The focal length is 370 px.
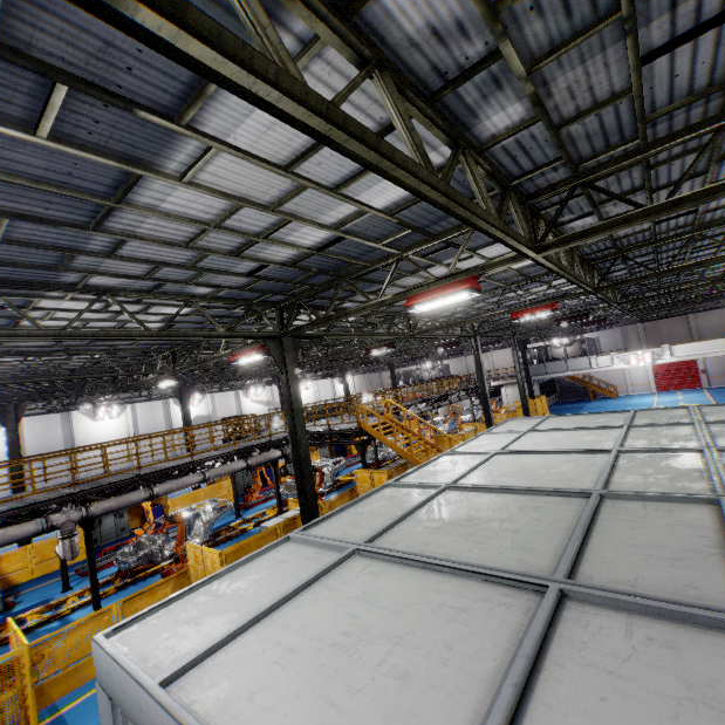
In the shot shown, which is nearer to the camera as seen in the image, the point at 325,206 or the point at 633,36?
the point at 633,36

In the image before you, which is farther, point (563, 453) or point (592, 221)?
point (592, 221)

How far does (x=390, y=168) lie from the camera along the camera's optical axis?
3.37 meters

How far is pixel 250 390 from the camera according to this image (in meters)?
45.6

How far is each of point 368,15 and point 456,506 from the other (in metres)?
4.99

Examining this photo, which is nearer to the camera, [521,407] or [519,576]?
[519,576]

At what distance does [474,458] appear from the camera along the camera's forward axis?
6.80 meters

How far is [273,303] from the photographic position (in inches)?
464

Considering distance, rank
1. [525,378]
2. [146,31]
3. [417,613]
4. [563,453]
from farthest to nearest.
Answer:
1. [525,378]
2. [563,453]
3. [417,613]
4. [146,31]

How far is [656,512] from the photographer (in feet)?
11.6

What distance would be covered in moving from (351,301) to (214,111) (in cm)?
944

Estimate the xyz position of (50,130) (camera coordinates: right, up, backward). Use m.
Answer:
(-3.15, 2.34, -3.84)

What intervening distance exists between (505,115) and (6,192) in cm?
625

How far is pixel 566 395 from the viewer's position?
47.8 m

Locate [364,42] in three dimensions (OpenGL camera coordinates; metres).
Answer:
(0.02, 2.84, -3.36)

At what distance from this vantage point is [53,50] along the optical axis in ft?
10.0

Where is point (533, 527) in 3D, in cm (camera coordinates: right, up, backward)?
(168, -162, -364)

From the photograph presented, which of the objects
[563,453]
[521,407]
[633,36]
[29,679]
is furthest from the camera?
[521,407]

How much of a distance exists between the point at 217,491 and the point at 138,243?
20828 mm

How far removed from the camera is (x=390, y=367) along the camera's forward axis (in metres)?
42.6

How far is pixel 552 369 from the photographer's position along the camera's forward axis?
3794cm

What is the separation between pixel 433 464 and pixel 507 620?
4506 millimetres

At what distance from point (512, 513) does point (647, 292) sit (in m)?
26.8
